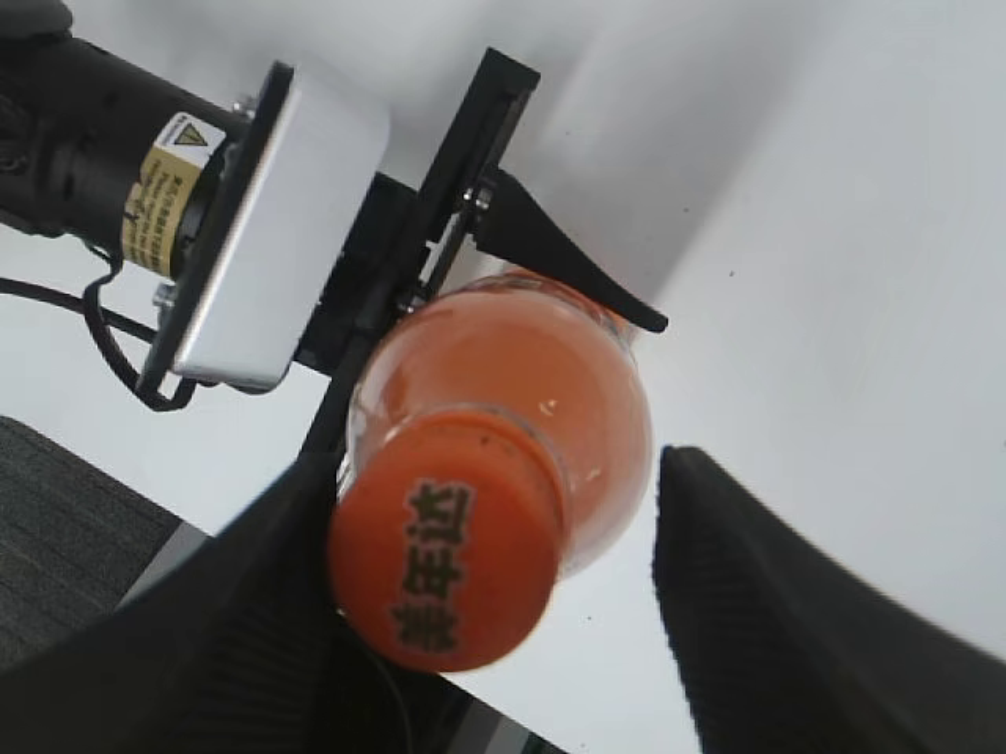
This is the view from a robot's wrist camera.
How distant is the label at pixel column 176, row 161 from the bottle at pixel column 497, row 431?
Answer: 6.5 inches.
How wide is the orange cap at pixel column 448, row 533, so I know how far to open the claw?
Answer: 1.1 inches.
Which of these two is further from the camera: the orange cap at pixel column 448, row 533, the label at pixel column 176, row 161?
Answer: The label.
